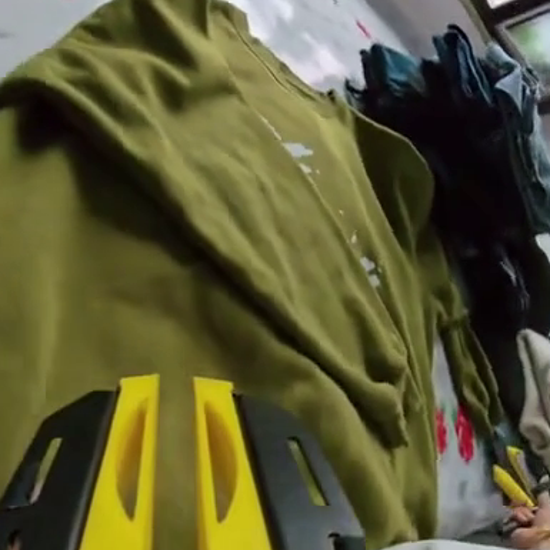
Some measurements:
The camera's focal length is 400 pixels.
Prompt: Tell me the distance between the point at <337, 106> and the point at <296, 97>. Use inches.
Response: 5.2 inches or so.

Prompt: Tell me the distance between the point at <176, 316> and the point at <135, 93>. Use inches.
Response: 7.6 inches or so.

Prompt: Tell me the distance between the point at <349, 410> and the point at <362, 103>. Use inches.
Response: 26.5 inches or so.

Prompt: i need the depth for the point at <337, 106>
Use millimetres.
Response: 710 millimetres.

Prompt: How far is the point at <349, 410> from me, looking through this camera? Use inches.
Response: It's roughly 15.2 inches from the lens.

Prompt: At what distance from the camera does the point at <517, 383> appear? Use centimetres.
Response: Approximately 91.8 centimetres.

